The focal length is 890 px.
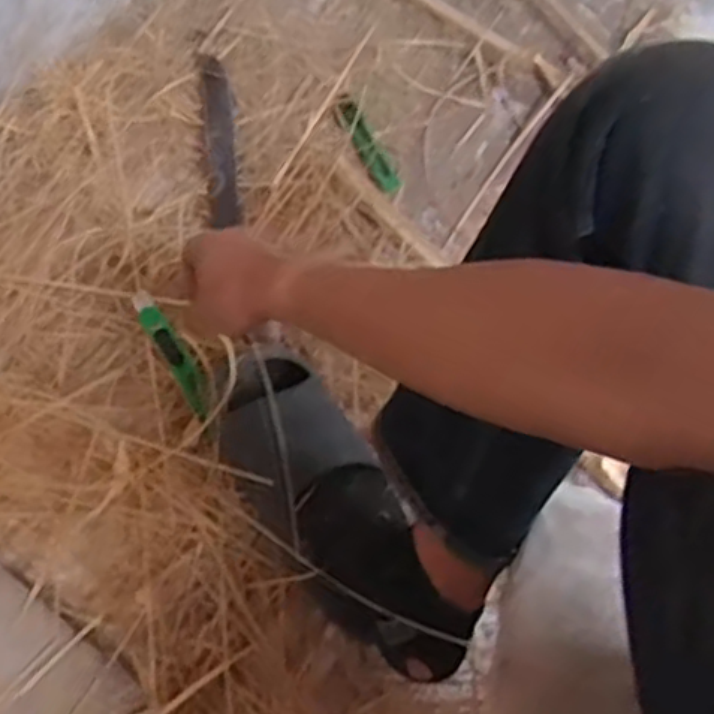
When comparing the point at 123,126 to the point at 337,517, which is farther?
the point at 123,126

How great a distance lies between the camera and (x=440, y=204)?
3.293 ft

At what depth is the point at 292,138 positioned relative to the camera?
0.985 metres

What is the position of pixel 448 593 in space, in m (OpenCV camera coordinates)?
(0.067, 0.177, 0.718)

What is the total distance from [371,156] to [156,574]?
19.74 inches

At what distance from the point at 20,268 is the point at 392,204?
1.316ft

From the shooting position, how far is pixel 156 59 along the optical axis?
101.1 centimetres

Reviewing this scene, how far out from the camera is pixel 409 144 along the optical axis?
101.2 cm

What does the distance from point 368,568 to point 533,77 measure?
24.54 inches

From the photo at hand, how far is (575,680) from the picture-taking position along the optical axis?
2.044 ft

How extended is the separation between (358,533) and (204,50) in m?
0.613

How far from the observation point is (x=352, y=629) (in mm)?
803

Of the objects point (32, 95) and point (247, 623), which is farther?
point (32, 95)

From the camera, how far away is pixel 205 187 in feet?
3.081

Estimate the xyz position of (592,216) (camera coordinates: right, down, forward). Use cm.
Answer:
(12.8, -7.9, 50.1)

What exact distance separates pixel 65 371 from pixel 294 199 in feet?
1.008

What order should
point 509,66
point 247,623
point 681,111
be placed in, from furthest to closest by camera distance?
point 509,66, point 247,623, point 681,111

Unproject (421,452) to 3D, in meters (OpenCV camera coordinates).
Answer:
(0.046, 0.070, 0.693)

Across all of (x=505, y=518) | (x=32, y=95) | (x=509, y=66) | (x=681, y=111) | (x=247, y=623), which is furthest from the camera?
(x=509, y=66)

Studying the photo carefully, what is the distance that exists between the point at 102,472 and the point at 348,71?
0.540 meters

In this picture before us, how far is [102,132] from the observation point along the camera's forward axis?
3.188 ft

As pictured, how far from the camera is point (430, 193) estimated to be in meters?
1.009

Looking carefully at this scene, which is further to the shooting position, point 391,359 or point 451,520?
point 451,520
